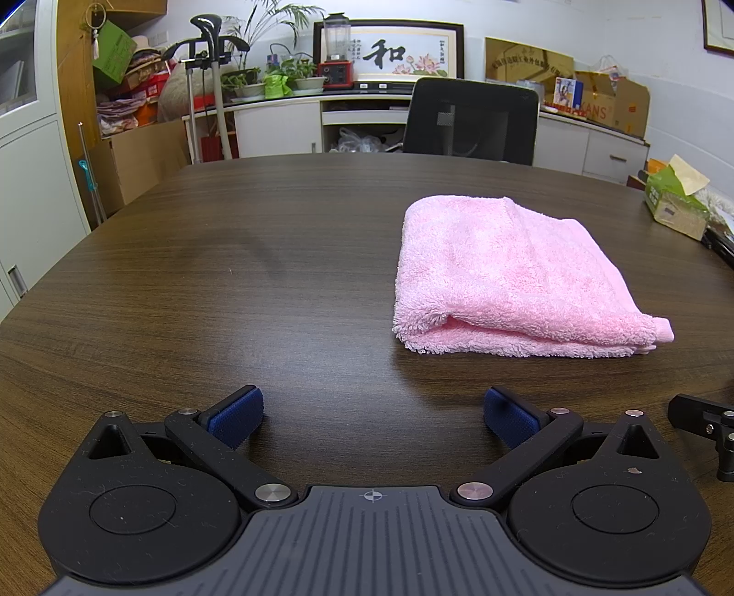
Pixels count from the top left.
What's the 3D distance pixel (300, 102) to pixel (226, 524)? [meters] 1.589 m.
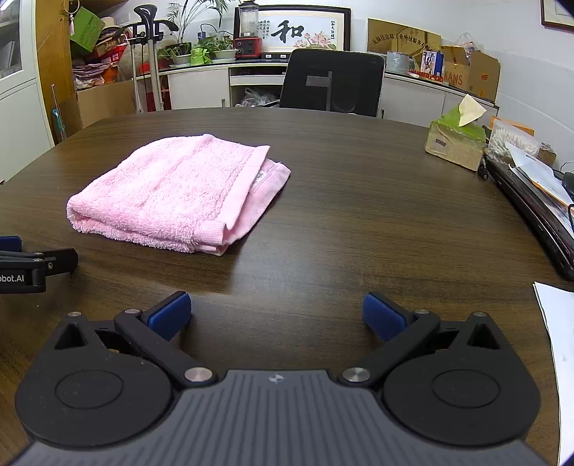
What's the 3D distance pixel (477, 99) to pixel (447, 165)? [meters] 1.425 m.
